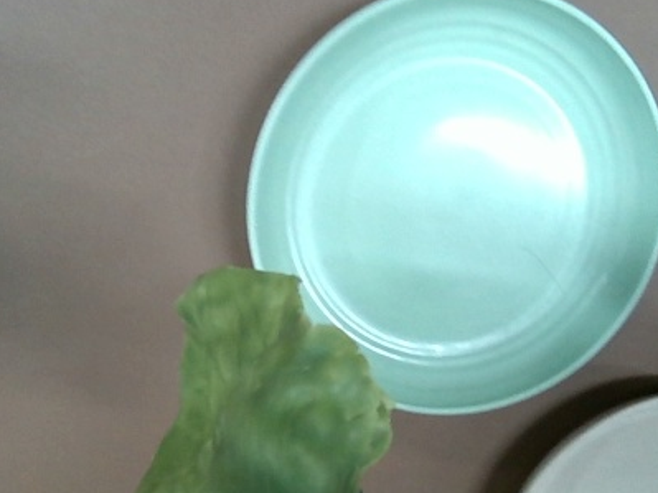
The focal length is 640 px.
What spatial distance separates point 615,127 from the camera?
299 mm

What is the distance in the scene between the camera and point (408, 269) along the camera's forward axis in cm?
31.3

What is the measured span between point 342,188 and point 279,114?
0.156 feet

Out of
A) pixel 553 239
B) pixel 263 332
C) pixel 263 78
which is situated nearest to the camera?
pixel 263 332

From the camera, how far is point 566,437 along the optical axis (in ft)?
1.150

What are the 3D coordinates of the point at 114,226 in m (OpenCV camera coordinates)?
(-0.099, -0.009, 0.303)

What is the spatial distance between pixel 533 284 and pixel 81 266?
22.1cm

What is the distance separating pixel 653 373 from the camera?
34.6 centimetres

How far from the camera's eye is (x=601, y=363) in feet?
1.122

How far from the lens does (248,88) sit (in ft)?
0.968

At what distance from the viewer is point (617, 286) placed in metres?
0.311

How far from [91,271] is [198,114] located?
8.9 cm

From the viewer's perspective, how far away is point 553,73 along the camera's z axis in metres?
0.294

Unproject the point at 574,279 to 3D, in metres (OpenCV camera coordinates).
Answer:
(0.126, 0.017, 0.319)

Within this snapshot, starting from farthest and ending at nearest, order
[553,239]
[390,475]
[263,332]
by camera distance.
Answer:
1. [390,475]
2. [553,239]
3. [263,332]

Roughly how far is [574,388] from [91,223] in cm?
26.5

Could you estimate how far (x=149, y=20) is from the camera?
0.937 ft

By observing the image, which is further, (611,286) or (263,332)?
(611,286)

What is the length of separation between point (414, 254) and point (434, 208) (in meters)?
0.024

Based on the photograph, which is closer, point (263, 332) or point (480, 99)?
point (263, 332)

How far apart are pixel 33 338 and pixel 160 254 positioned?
0.243 ft

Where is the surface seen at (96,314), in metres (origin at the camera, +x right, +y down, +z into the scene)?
(-0.111, 0.033, 0.311)

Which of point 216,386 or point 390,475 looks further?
point 390,475
